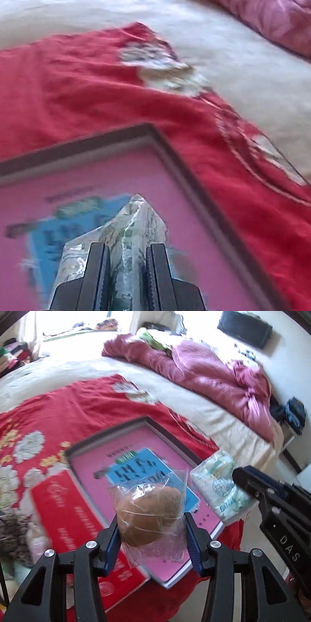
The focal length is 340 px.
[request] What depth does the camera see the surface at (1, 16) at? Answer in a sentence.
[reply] Its depth is about 870 mm.
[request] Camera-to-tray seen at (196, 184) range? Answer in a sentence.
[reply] I'd estimate 332 mm.
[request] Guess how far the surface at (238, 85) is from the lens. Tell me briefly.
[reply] Approximately 535 mm.
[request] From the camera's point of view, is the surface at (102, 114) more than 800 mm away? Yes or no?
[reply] no
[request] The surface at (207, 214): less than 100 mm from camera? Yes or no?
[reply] no
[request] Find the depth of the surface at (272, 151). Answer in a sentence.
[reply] I'd say 387 mm.
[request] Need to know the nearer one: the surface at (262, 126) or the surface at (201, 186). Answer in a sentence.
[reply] It's the surface at (201, 186).
